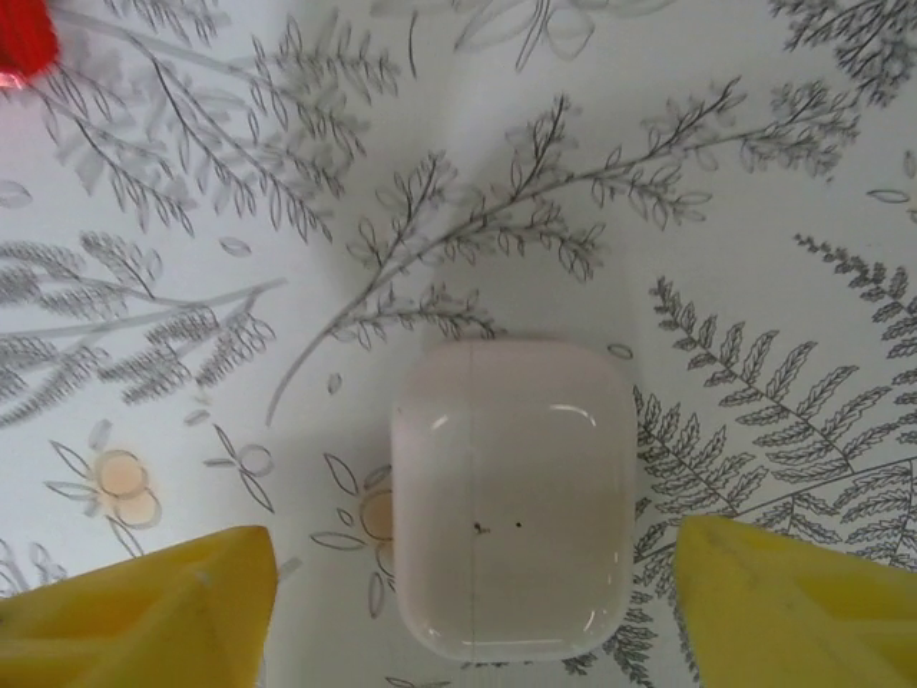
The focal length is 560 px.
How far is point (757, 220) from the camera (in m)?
0.109
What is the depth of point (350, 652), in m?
0.121
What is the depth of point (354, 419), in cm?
11.5
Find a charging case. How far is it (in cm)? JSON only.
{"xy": [513, 433], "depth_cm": 9.7}
